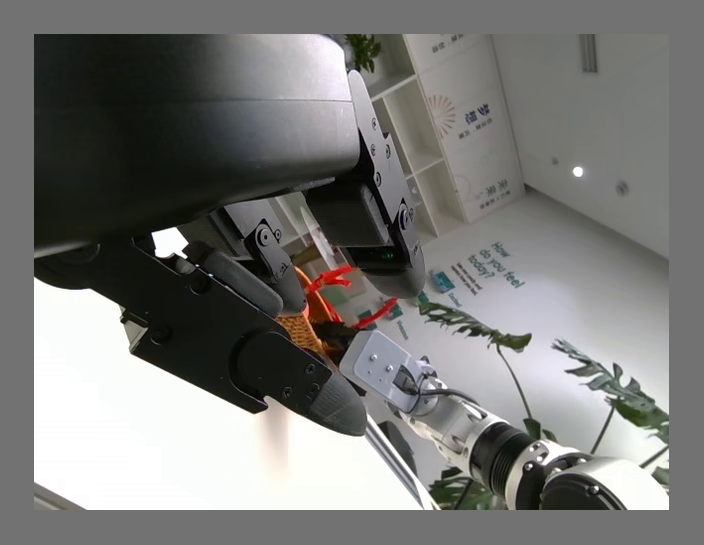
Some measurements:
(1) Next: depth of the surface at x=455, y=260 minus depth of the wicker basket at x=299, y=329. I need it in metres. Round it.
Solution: The surface at x=455, y=260 is more remote from the camera than the wicker basket at x=299, y=329 by 3.4 m.
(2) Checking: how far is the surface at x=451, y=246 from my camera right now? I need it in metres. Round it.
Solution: Along the camera's viewing axis, the surface at x=451, y=246 is 4.1 m out.
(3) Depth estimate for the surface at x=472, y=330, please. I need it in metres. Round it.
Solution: The surface at x=472, y=330 sits 2.1 m from the camera.
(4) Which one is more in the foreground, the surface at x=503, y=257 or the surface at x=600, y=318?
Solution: Checking the surface at x=503, y=257 against the surface at x=600, y=318, the one with less depth is the surface at x=600, y=318.
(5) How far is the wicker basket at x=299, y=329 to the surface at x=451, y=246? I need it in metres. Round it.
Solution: The surface at x=451, y=246 lies at a distance from the wicker basket at x=299, y=329 of about 3.7 m.
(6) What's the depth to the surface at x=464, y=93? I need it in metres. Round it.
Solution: From where the picture was taken, the surface at x=464, y=93 is about 3.5 m away.
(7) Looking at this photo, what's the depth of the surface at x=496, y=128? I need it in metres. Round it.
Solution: The surface at x=496, y=128 sits 3.8 m from the camera.
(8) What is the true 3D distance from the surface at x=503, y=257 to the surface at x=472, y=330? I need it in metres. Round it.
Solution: distance from the surface at x=503, y=257 to the surface at x=472, y=330 is roughly 1.8 m
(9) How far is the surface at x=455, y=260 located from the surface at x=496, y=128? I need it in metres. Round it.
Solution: The Euclidean distance from the surface at x=455, y=260 to the surface at x=496, y=128 measures 1.3 m.
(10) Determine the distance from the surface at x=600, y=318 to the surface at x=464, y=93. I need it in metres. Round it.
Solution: Taking depth into account, the surface at x=600, y=318 and the surface at x=464, y=93 are 2.2 m apart.
